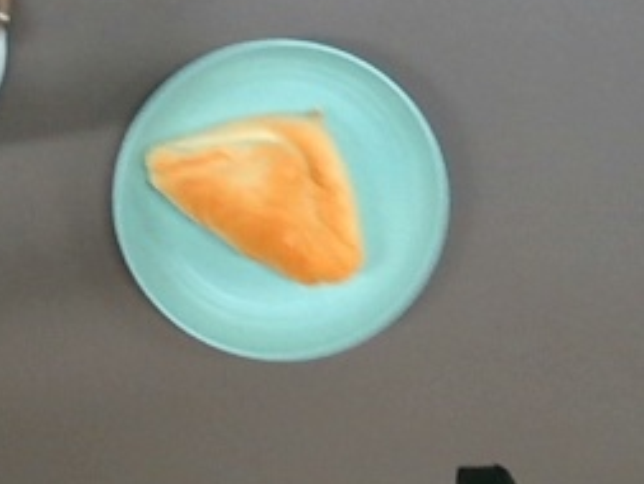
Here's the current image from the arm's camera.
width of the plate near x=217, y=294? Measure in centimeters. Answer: The plate near x=217, y=294: about 20.4cm.
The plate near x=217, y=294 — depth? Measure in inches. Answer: That's 24.3in.
